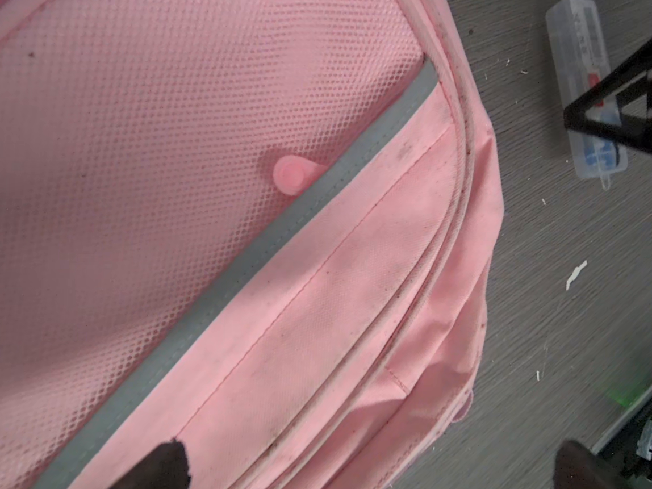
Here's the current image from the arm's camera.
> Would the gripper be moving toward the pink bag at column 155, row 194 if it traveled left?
Yes
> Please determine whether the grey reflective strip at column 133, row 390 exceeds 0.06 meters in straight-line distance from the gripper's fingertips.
Yes
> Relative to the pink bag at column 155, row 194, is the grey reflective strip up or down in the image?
Down
